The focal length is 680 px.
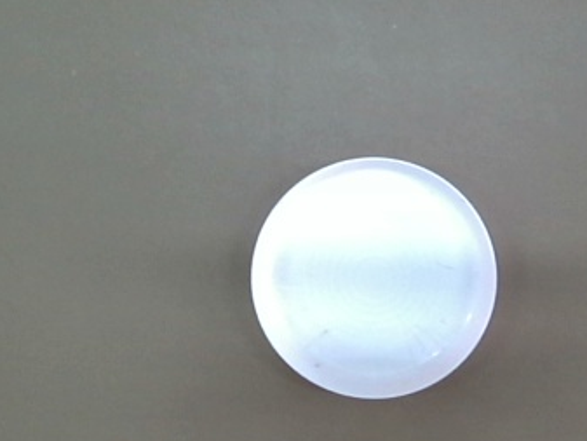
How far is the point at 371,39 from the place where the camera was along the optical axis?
0.504m

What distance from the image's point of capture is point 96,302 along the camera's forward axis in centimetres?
55.0

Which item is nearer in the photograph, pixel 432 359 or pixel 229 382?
pixel 432 359

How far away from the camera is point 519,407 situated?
51.3 cm

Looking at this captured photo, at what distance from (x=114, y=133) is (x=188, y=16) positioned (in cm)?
10.3

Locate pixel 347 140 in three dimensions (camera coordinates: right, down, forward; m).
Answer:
(0.042, -0.060, 0.513)

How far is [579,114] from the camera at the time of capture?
0.488 m

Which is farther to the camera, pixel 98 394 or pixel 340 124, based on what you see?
pixel 98 394

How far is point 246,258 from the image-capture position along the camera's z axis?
0.532 m

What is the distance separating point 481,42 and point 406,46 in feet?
0.182

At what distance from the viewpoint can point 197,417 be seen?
0.549m

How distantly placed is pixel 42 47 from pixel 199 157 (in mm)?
139

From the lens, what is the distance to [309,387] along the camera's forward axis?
1.754 feet

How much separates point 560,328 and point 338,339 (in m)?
0.174

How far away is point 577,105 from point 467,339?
195mm

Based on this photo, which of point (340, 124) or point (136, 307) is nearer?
point (340, 124)

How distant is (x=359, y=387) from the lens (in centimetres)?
51.5

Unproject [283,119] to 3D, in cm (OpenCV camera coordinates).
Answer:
(-0.6, -7.5, 51.8)

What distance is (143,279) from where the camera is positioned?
544 millimetres

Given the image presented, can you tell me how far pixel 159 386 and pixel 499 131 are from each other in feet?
1.092

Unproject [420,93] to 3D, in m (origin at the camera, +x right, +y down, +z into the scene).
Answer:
(0.095, -0.095, 0.502)
